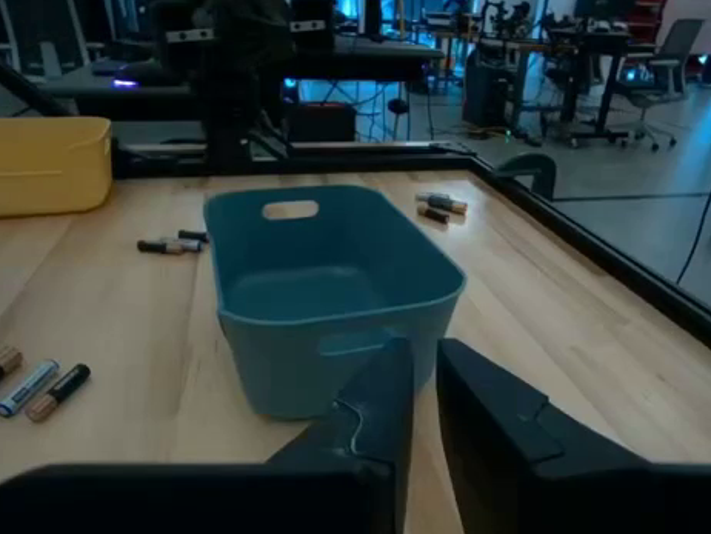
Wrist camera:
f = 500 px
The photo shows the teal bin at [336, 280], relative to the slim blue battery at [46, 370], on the right.
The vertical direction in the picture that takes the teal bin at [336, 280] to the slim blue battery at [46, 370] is down.
